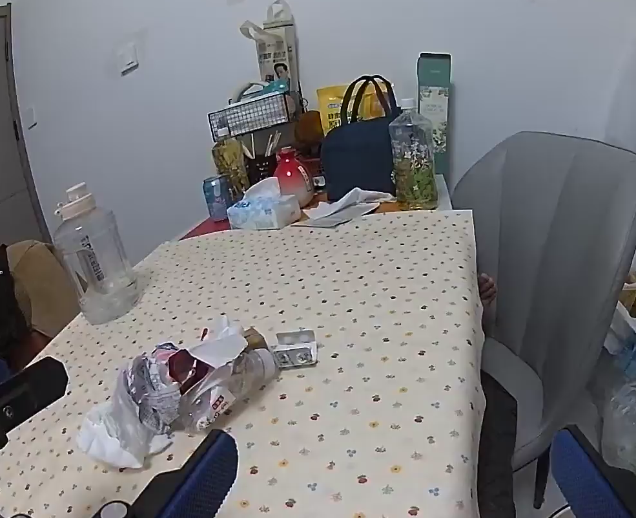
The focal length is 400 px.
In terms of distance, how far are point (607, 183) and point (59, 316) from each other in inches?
42.83

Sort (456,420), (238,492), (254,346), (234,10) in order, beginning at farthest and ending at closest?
(234,10) → (254,346) → (456,420) → (238,492)

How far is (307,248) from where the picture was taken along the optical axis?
2.313 feet

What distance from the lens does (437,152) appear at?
106.9cm

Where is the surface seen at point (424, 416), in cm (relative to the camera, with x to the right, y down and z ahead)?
(8.6, 12.9, 30.1)

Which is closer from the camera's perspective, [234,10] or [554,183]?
[554,183]

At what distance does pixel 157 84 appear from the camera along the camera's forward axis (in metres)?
1.284

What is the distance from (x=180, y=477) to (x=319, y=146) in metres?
1.142

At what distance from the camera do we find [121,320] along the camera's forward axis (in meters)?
0.603

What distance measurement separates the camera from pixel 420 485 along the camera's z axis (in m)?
0.240

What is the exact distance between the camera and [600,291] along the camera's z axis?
464 millimetres

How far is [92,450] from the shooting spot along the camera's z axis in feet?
0.970

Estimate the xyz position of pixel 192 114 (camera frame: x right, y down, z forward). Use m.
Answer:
(-0.455, -0.512, 1.296)

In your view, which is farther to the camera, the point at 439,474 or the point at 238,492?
the point at 238,492

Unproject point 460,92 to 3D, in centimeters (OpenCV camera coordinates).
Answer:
(39.4, -50.3, 104.7)

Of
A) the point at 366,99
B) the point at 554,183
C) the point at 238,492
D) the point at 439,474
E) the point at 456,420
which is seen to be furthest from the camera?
the point at 366,99

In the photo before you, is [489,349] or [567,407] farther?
[489,349]

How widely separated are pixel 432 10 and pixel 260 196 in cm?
74.8

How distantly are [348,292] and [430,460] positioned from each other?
290 millimetres

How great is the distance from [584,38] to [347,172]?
84.4 centimetres

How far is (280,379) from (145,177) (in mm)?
1317

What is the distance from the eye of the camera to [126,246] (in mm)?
1587

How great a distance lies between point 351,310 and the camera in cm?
48.1
